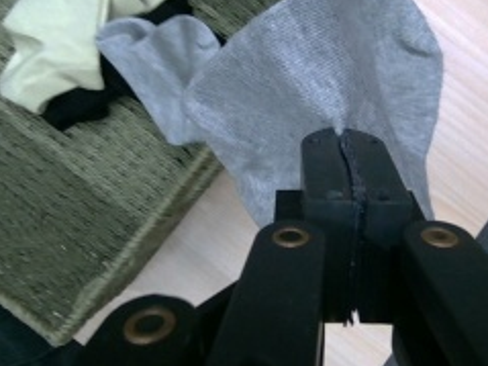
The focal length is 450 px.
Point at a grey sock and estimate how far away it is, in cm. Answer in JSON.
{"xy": [158, 54], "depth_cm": 28.1}
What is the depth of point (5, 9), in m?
0.345
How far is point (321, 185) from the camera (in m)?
0.088
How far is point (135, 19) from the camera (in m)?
0.293
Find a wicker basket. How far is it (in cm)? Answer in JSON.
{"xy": [43, 207], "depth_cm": 33.8}
